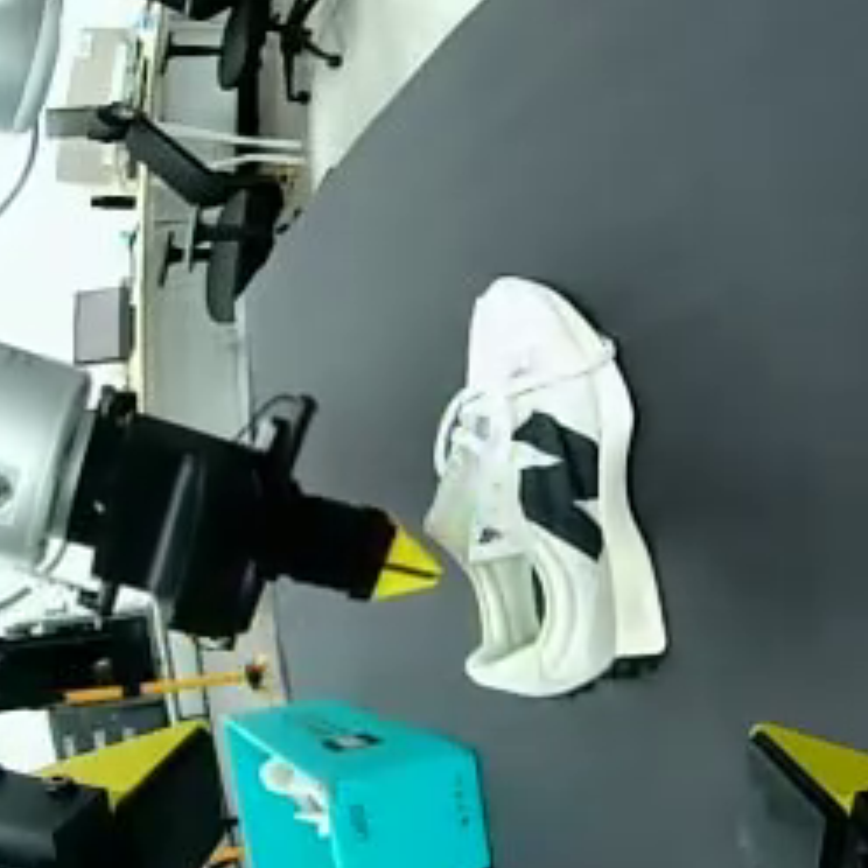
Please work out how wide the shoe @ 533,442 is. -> 0.122 metres
